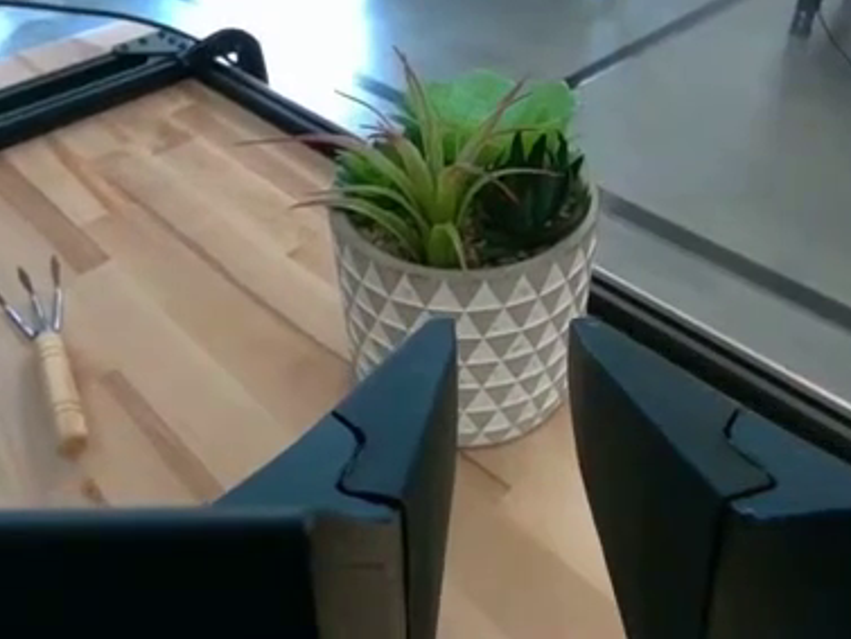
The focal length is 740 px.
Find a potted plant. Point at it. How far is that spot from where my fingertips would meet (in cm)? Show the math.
Where the fingertips would meet: at (527, 354), depth ~ 10.9 cm
Potted plant: at (457, 199), depth ~ 30.7 cm
Forward = object depth - fingertip depth = 30.7 - 10.9 = 19.8 cm
Right of the fingertips ~ -1.0 cm
Down from the fingertips ~ -3.1 cm
Distance = sqrt(forward**2 + right**2 + down**2) = sqrt(19.8**2 + (-1.0)**2 + (-3.1)**2) = 20.1 cm
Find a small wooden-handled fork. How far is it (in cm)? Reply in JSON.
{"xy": [66, 409], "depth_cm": 38.4}
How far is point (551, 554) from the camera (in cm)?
34.2
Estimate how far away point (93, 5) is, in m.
3.005
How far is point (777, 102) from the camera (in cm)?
241.8
